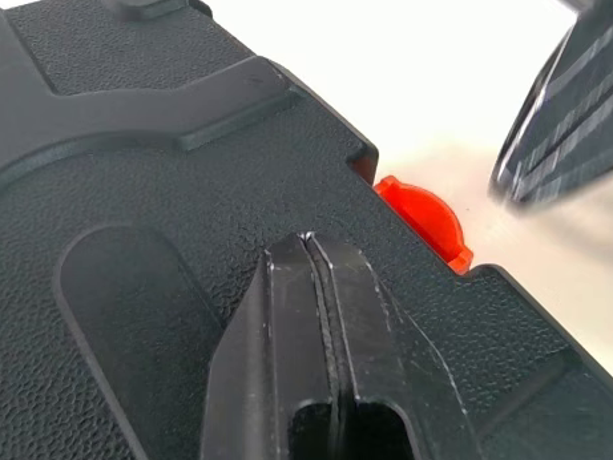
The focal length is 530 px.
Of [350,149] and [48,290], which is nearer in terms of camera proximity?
[48,290]

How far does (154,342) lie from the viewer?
8.7 cm

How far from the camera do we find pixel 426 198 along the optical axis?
133 mm

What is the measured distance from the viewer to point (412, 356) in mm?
67

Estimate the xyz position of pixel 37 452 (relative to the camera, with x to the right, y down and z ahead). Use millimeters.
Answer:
(-40, 33, 75)

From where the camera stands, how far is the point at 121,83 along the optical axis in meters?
0.123

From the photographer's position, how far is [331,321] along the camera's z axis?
0.219ft

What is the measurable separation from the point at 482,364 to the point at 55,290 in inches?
3.05

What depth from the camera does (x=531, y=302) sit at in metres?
0.107

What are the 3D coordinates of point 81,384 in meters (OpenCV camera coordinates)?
(-0.036, 0.025, 0.081)

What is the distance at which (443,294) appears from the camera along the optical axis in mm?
106

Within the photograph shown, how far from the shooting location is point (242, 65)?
135 millimetres

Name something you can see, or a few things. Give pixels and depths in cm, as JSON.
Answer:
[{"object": "lid", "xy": [39, 302], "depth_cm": 8.8}, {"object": "latch", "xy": [424, 212], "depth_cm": 13.2}]

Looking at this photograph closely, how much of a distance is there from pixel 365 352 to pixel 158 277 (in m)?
0.047

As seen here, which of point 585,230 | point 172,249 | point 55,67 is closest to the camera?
point 172,249

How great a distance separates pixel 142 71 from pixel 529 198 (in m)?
0.097

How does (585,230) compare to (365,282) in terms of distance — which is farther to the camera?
(585,230)

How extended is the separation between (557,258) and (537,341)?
0.308 ft
